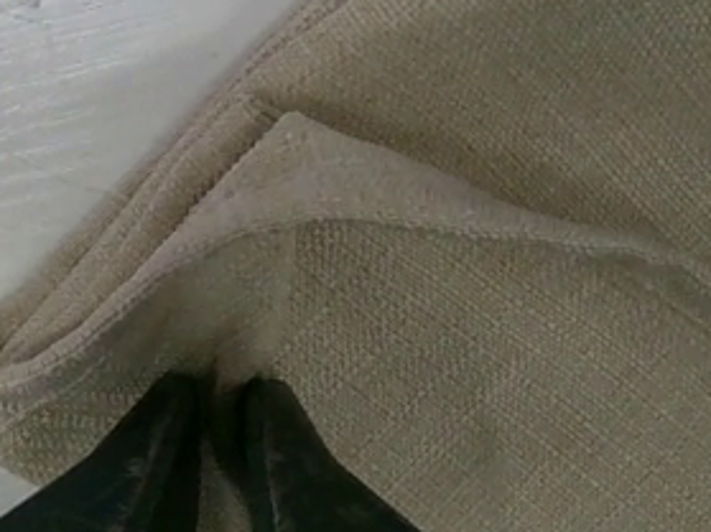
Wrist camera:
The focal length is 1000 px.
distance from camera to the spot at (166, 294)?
5.3 in
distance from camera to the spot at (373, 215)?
5.3 in
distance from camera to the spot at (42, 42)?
5.3 in
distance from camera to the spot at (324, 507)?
3.6 in
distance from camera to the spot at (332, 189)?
5.2 in
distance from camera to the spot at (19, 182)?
5.5 in
